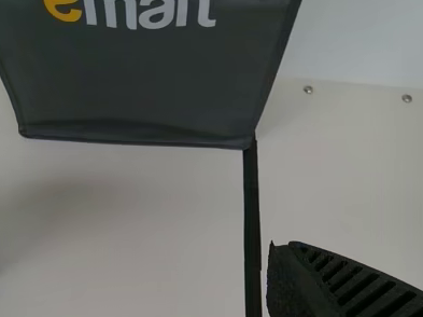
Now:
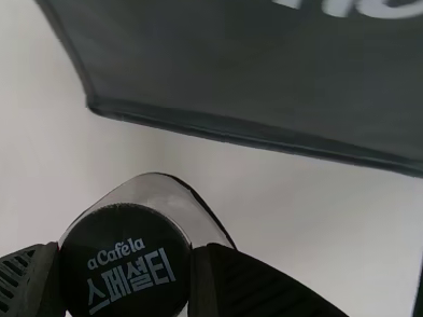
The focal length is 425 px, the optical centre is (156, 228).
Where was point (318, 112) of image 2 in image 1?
[155, 103]
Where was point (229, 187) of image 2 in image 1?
[118, 169]
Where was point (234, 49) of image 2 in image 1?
[97, 61]
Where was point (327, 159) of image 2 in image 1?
[176, 145]
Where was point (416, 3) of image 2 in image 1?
[162, 20]
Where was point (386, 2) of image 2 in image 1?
[151, 20]
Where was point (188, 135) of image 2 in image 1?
[88, 143]
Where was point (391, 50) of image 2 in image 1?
[167, 48]
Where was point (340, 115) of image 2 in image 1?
[167, 103]
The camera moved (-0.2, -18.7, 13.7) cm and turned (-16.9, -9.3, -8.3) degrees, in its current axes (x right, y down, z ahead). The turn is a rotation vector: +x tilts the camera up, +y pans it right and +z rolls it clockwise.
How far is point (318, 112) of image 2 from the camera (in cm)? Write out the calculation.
In image 1: (155, 103)
Lens distortion: small
Without the rotation = (155, 103) rotated by (16.9, 9.3, 8.3) degrees = (261, -48)
Shift in y = -48 - 112 = -160 px
Pixels from centre = -48 - 228 = -276 px
Depth = (focal length · move down - pixels from centre · move ahead) / shift = (425 · (-18.7) - (-276) · 13.7) / (-160) = (-7947.5 - (-3781.2)) / (-160) = -4166.3 / (-160) = 26.0 cm
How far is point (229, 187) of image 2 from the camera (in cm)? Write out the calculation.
In image 1: (118, 169)
Lens distortion: small
Without the rotation = (118, 169) rotated by (16.9, 9.3, 8.3) degrees = (207, 31)
Shift in y = 31 - 187 = -156 px
Pixels from centre = 31 - 228 = -197 px
Depth = (focal length · move down - pixels from centre · move ahead) / shift = (425 · (-18.7) - (-197) · 13.7) / (-156) = (-7947.5 - (-2698.9)) / (-156) = -5248.6 / (-156) = 33.6 cm
